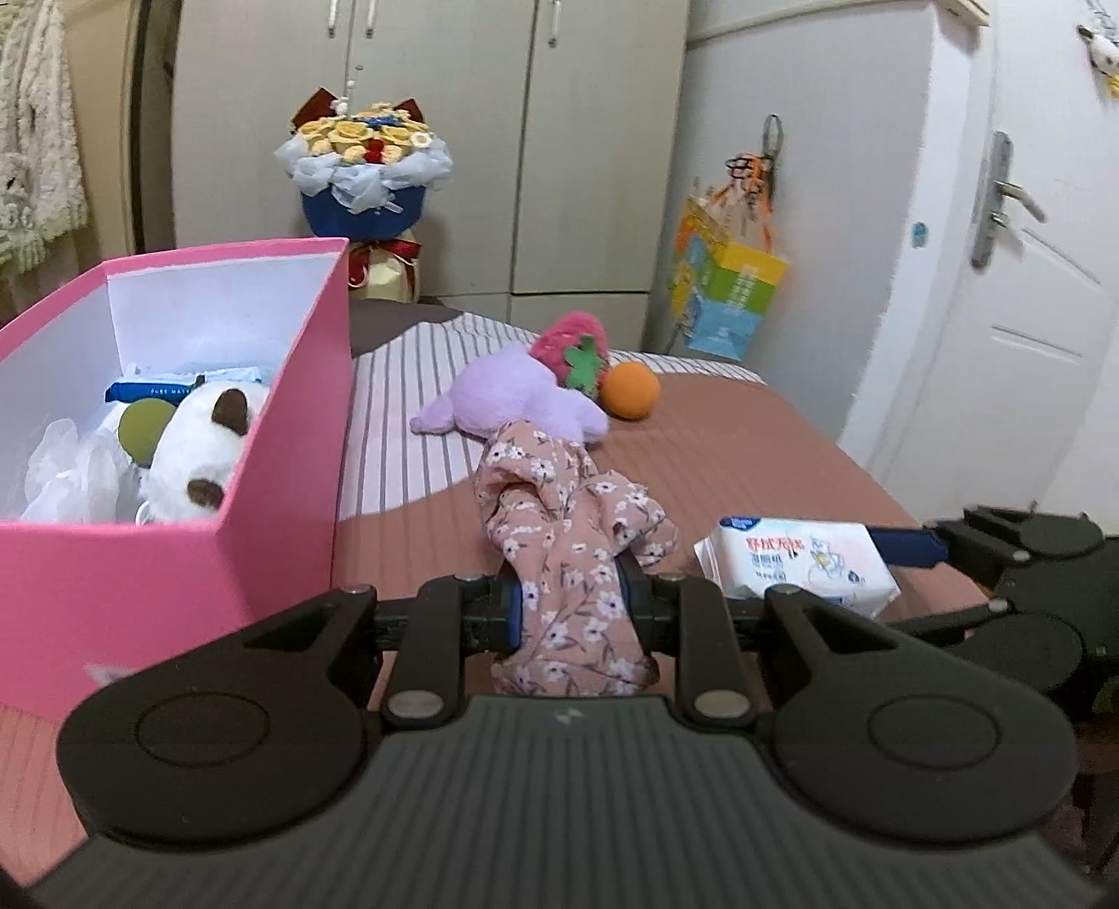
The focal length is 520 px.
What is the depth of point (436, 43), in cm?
75.9
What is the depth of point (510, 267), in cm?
107.0
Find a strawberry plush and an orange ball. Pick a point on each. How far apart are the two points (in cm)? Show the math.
Strawberry plush: at (571, 350), depth ≈ 36.4 cm
Orange ball: at (631, 392), depth ≈ 36.0 cm
Offset across the image ≈ 5.1 cm
Depth offset = 36.4 - 36.0 = 0.4 cm
Distance = sqrt(offset across the image^2 + depth offset^2) = sqrt(5.1^2 + 0.4^2) = 5.1 cm
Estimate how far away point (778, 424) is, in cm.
41.0
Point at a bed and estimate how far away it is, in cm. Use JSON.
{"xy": [735, 448], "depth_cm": 36.0}
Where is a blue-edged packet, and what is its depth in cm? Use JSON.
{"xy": [161, 389], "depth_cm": 24.8}
